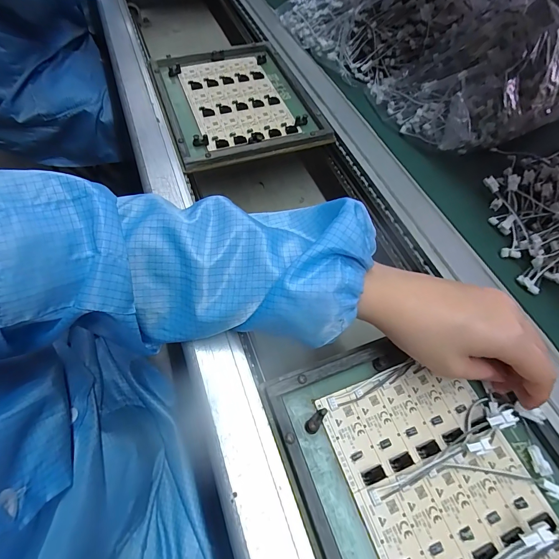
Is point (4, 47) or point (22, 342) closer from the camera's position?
point (22, 342)

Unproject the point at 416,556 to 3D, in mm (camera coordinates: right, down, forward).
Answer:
(90, 183, 247)

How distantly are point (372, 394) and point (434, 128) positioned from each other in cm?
33.7

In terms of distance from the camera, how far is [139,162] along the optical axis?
0.371 meters

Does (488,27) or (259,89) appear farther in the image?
(259,89)

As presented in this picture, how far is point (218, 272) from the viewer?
9.67 inches

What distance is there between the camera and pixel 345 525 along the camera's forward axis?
250 millimetres

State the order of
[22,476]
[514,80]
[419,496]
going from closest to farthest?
[22,476], [419,496], [514,80]

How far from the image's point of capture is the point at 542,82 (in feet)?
1.292

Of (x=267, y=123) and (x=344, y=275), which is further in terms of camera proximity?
(x=267, y=123)

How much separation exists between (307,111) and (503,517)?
1.494 feet

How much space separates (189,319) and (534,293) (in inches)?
13.06

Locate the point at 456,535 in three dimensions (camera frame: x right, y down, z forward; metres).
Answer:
(0.120, 0.174, 0.255)

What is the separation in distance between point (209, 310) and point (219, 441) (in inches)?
3.80

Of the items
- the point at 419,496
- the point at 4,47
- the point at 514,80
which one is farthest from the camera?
the point at 4,47

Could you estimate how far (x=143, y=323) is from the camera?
266 millimetres

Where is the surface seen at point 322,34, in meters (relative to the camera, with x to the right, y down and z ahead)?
(0.068, -0.400, 0.512)

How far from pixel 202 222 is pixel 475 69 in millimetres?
375

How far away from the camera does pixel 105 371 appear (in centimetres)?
41.9

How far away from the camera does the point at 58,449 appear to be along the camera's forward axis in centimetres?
25.4

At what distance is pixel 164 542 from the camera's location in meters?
0.390

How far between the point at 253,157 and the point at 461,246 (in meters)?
0.259

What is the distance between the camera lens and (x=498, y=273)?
1.190 feet
